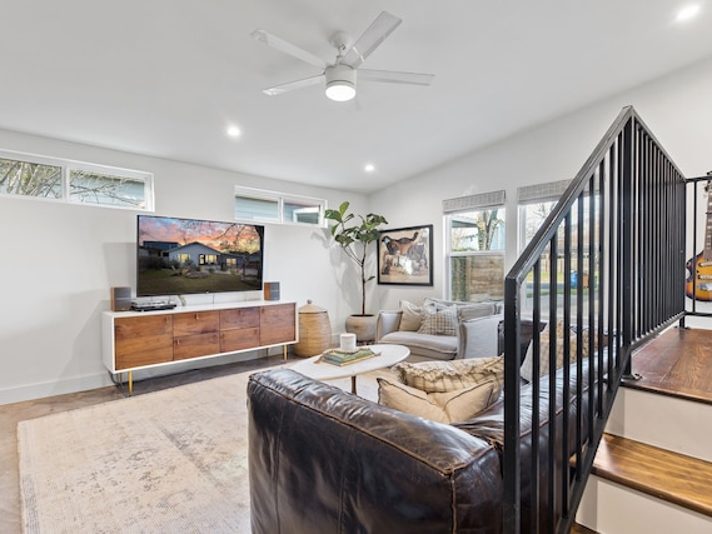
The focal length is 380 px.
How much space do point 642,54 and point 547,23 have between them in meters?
1.12

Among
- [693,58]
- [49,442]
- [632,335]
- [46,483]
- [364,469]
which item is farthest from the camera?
[693,58]

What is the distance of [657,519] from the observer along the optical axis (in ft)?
3.47

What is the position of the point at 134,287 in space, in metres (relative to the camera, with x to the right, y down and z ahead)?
(-2.31, 0.21, 3.92)

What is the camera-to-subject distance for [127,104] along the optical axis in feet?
9.86

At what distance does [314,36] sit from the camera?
8.24 ft

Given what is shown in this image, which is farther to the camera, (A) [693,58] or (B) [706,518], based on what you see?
(A) [693,58]

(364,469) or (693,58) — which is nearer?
(364,469)

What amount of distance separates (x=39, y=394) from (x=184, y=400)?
1.38 m

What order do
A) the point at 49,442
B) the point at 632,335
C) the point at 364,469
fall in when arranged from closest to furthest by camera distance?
the point at 364,469 < the point at 632,335 < the point at 49,442

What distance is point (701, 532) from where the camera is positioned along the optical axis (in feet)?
3.25

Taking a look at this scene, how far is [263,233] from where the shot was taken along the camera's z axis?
470 centimetres

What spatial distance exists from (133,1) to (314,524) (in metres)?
2.65

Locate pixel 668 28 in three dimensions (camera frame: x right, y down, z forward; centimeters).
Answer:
(226, -173, 282)

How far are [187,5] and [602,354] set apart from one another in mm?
2619

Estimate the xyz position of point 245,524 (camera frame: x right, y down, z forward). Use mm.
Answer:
(-515, 1202, 1769)

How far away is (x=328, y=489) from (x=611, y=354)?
955mm

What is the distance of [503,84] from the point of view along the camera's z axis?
331 cm

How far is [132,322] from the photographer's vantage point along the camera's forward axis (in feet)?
11.4

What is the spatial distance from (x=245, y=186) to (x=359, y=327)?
243 centimetres

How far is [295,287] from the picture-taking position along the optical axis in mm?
5320

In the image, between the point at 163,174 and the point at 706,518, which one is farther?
the point at 163,174

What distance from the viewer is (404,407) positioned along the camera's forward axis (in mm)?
1433
